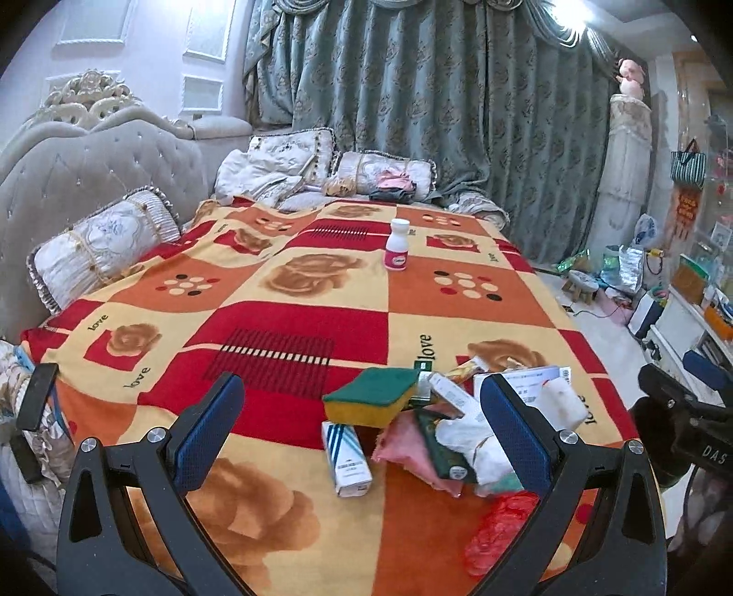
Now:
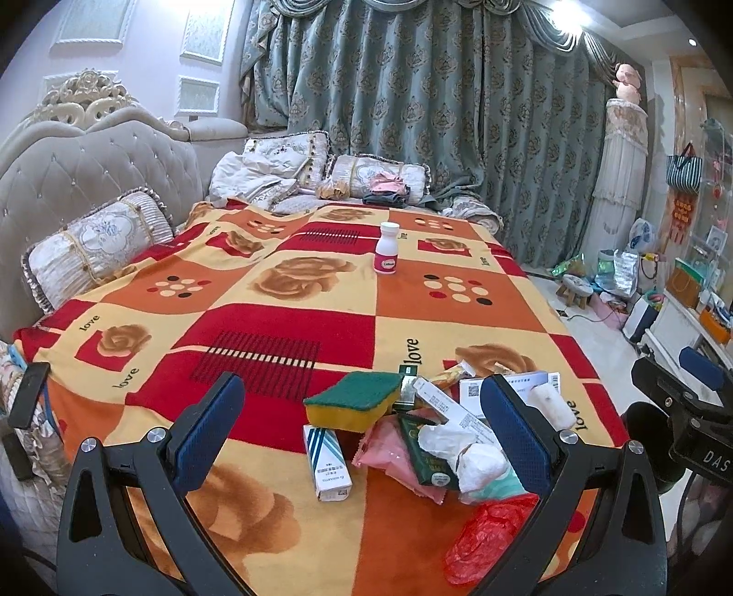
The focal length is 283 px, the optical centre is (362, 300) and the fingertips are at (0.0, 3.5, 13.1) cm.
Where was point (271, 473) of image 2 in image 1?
[290, 470]
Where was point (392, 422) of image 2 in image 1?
[409, 418]
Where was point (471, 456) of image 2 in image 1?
[488, 449]
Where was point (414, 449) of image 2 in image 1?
[432, 444]
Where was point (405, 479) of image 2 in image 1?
[423, 473]
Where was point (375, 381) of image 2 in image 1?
[391, 377]
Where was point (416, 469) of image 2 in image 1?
[434, 463]
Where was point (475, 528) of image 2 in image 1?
[493, 520]
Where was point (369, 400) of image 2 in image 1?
[386, 396]
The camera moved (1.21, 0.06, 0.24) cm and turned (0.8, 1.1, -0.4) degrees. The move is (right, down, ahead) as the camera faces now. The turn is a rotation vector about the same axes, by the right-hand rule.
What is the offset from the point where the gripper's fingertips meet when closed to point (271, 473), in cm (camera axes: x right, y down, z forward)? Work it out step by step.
In image 1: (290, 470)
Lens distortion: too large to triangulate
Estimated depth: about 21.7 cm
Right of the camera: about -8.5 cm
Down from the camera: about 16.1 cm
Offset = (right, down, depth) - fingertips = (-8.5, 16.1, 21.7) - (0.0, 3.5, 13.1) = (-8.5, 12.6, 8.6) cm
Between the fingers? no
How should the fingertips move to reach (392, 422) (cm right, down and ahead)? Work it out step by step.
In image 1: (409, 418)
Lens distortion: too large to triangulate
Estimated depth: about 25.9 cm
Right of the camera: about 2.9 cm
Down from the camera: about 12.1 cm
Offset = (right, down, depth) - fingertips = (2.9, 12.1, 25.9) - (0.0, 3.5, 13.1) = (2.9, 8.6, 12.8) cm
Between the fingers? no
